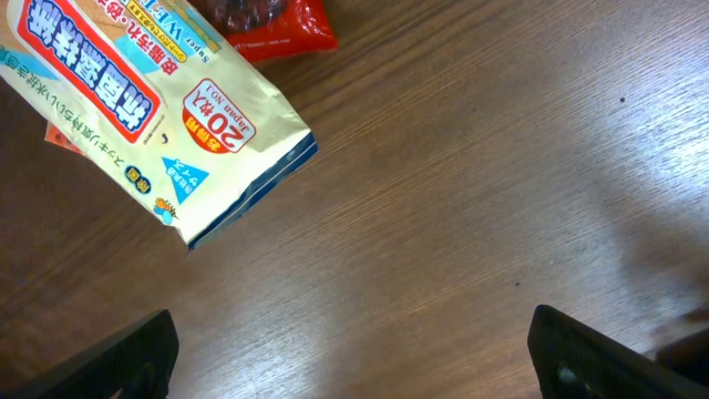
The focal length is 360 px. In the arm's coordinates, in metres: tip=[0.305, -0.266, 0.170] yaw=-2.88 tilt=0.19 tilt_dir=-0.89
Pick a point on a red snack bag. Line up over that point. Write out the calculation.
Red snack bag: at (271, 28)
Going straight down, the gripper lands at: (373, 178)
Offset right in the image ≈ -0.059 m
Offset up in the image ≈ 0.096 m
Image right, in the arm's axes = (cos(yaw), sin(yaw)) = (cos(-2.88), sin(-2.88)) = (-0.966, -0.259)
Image up, in the arm's axes = (-sin(yaw), cos(yaw)) = (0.259, -0.966)
Move = offset right × image right + offset up × image up = -0.059 × (-0.966, -0.259) + 0.096 × (0.259, -0.966) = (0.082, -0.077) m
Target = tip + move = (0.305, -0.266) + (0.082, -0.077) = (0.387, -0.343) m
Distance to move = √(0.082² + (-0.077)²) = 0.112 m
Already lined up (within 0.02 m)? 0.112 ≥ 0.02, so no
